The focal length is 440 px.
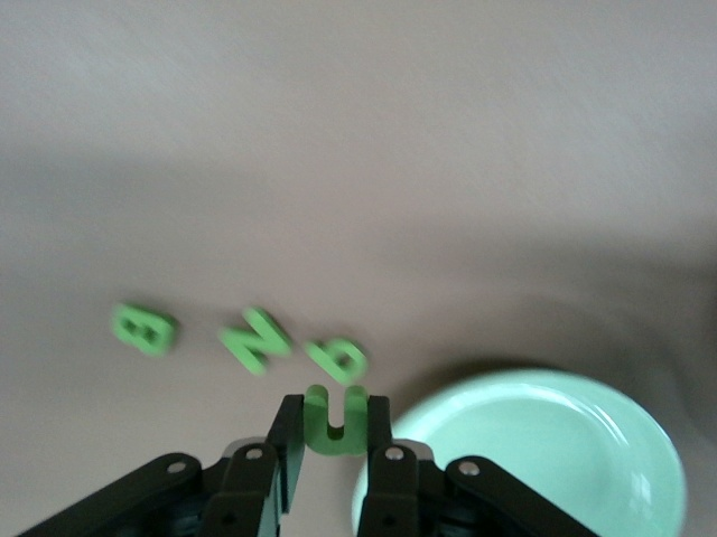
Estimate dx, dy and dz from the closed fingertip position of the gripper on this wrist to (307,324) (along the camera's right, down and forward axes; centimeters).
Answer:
(-2.2, -3.2, 9.4)

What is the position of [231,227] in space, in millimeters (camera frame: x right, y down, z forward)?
(-73, -26, 243)

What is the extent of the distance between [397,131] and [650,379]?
217 millimetres

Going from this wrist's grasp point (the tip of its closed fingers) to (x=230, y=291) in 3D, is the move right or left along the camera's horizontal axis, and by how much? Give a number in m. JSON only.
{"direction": "left", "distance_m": 0.066}

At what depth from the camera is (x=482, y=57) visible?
0.220 metres

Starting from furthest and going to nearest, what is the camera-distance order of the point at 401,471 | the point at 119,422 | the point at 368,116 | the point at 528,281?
1. the point at 119,422
2. the point at 528,281
3. the point at 368,116
4. the point at 401,471

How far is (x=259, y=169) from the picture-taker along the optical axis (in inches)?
9.23

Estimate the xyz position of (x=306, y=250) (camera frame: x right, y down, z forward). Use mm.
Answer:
(-32, -13, 246)

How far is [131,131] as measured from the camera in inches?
9.02

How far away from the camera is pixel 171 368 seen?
0.266 meters

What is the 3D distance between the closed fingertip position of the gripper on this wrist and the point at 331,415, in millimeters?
114

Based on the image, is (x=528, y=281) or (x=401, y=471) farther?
(x=528, y=281)

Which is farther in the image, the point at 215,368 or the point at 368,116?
the point at 215,368

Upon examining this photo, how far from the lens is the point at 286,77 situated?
0.222 m

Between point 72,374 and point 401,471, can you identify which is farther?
point 72,374

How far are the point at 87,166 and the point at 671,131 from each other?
31.4cm

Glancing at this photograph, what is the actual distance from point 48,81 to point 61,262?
9.7 centimetres

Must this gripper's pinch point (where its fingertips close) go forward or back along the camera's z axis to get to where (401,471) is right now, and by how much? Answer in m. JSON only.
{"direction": "back", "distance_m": 0.054}

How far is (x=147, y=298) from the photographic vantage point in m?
0.254

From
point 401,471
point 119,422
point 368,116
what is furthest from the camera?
point 119,422

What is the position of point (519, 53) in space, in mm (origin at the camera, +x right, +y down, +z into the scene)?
(80, -112, 219)

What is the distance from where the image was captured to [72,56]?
0.219 m

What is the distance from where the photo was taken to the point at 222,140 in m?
0.230

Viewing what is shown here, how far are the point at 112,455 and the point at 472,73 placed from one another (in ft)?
1.048

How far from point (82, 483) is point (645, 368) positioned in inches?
14.66

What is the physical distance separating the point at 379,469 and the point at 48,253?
0.237 m

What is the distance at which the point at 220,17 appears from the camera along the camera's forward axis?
0.705ft
